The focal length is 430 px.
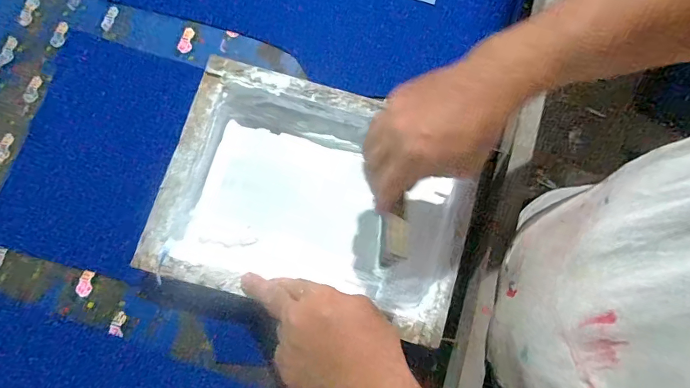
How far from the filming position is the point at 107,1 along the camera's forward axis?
0.547m

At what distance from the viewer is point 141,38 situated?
1.756 ft

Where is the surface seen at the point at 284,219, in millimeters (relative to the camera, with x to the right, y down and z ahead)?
(-69, 29, 487)

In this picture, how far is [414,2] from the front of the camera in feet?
1.823

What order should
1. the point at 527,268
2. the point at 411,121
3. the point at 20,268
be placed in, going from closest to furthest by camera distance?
1. the point at 411,121
2. the point at 527,268
3. the point at 20,268

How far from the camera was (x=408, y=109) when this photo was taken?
1.138ft

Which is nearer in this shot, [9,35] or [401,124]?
[401,124]

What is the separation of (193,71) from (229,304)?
287 mm

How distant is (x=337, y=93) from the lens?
473mm

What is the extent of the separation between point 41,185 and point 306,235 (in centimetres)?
31.4

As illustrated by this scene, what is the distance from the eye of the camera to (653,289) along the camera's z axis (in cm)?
27.7

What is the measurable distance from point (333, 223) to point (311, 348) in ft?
0.573

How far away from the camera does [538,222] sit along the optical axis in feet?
1.445

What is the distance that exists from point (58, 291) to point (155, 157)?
18.2 centimetres

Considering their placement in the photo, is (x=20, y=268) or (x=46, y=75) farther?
(x=46, y=75)

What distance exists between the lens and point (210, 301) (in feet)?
1.590

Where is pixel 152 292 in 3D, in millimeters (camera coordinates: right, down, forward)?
(-216, 110, 479)

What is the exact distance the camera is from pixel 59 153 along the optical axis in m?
0.508

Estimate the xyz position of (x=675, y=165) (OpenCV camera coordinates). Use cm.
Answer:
(23.2, -2.0, 29.9)

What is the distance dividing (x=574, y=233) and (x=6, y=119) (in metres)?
0.632

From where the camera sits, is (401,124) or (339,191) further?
(339,191)

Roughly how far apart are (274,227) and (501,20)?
1.298ft

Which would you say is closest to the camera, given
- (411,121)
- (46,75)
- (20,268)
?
(411,121)
